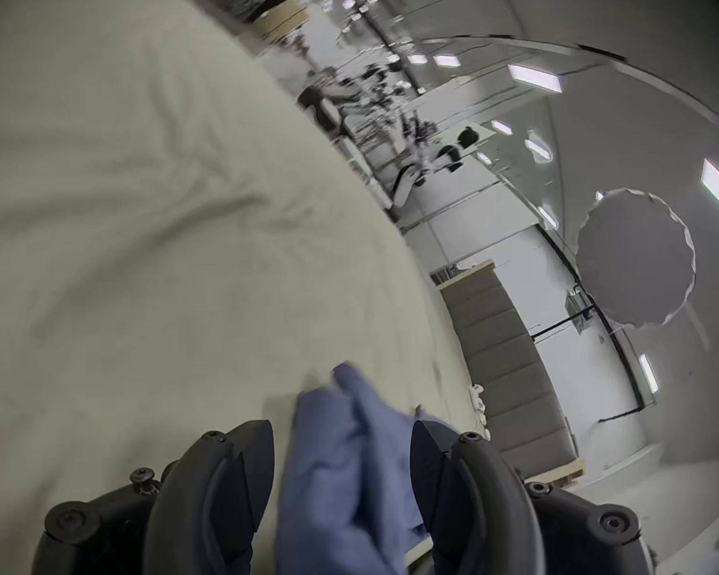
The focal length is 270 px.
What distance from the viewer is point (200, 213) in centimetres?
18.2

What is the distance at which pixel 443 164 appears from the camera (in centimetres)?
242.6

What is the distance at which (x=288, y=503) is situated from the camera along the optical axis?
12.3 centimetres

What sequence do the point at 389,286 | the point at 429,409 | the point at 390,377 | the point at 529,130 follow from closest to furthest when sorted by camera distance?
the point at 390,377 < the point at 429,409 < the point at 389,286 < the point at 529,130

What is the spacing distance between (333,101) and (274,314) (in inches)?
166.20

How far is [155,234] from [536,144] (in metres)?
9.50

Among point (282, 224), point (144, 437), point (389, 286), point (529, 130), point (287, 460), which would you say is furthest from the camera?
point (529, 130)

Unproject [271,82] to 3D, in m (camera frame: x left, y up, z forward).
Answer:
(0.264, 0.656, 0.661)

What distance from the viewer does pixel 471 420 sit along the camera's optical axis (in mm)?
789

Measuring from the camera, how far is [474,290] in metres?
1.43

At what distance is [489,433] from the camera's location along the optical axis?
956 mm

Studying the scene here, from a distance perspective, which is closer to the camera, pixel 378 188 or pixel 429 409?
pixel 429 409

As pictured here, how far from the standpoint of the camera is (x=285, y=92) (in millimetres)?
736

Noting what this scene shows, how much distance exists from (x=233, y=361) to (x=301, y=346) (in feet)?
0.24

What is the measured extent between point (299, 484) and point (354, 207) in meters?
0.62

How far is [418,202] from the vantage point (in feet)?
13.29

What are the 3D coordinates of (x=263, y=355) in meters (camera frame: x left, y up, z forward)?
(0.067, -0.047, 0.176)

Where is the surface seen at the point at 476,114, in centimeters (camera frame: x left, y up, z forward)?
(-273.0, 403.3, 507.9)

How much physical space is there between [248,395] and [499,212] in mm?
3574

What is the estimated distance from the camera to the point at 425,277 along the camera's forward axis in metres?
1.29

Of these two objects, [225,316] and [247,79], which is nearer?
[225,316]

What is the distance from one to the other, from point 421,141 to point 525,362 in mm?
2072

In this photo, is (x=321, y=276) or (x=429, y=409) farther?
(x=429, y=409)
